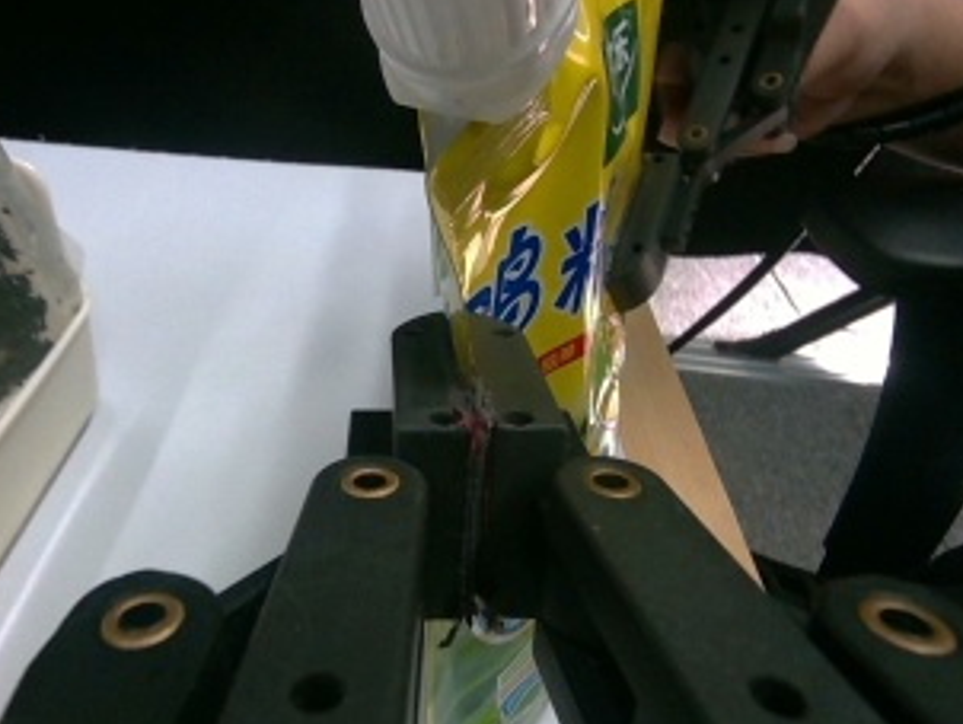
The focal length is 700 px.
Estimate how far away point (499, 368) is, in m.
0.094
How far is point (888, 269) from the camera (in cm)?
28.3
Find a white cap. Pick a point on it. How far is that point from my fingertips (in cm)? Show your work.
Where the fingertips would meet: pixel (445, 397), depth ≈ 11.4 cm
White cap: pixel (467, 23), depth ≈ 9.0 cm
Ahead = object depth - fingertip depth = 9.0 - 11.4 = -2.4 cm
Right of the fingertips ≈ 0.1 cm
Down from the fingertips ≈ -5.0 cm
Total distance = √(ahead² + right² + down²) = √((-2.4)² + 0.1² + (-5.0)²) = 5.5 cm
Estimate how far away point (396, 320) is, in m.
0.327
